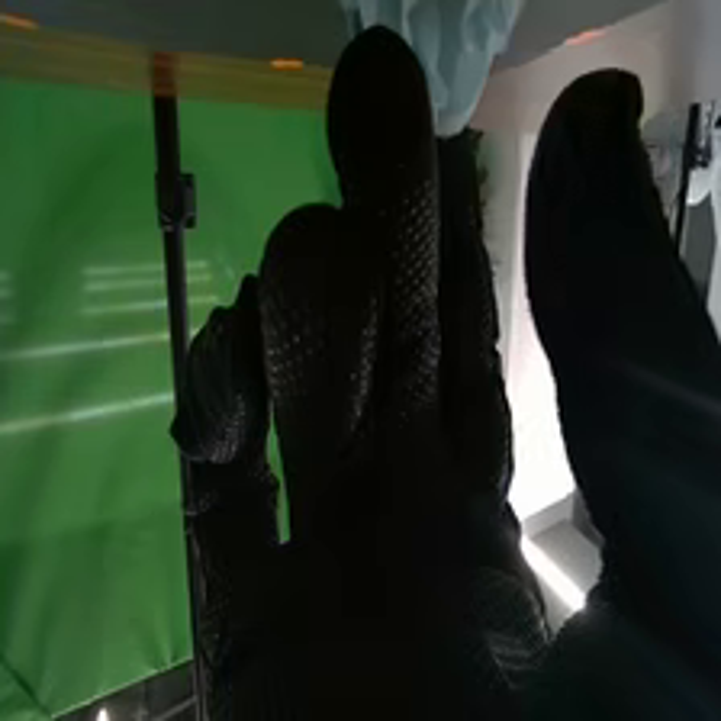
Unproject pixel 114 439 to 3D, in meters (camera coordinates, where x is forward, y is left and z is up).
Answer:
(1.133, 0.784, -0.144)

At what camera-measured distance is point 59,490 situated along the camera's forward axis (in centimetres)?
107.8

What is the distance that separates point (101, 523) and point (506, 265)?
2.304 meters

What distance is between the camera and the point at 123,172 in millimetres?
1065

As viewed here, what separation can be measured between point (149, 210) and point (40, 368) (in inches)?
15.22

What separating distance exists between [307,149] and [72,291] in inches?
29.27

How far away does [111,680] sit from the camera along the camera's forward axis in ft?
4.003

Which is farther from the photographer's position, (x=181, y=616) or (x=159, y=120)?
(x=181, y=616)

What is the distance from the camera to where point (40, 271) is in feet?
3.285

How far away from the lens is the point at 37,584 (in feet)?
3.538

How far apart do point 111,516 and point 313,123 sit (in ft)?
3.224

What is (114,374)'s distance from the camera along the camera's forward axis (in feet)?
3.656

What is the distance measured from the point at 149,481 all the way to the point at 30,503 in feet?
0.978

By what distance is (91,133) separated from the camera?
3.344 feet

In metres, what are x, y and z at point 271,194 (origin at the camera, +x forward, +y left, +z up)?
(1.207, 0.306, 0.305)

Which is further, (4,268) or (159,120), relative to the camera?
(4,268)

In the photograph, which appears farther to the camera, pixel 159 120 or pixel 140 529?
pixel 140 529

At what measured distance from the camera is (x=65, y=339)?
1047 mm

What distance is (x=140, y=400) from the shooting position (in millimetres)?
1156

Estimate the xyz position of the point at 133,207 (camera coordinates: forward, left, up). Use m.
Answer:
(1.087, 0.694, 0.255)

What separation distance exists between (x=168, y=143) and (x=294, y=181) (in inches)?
36.24
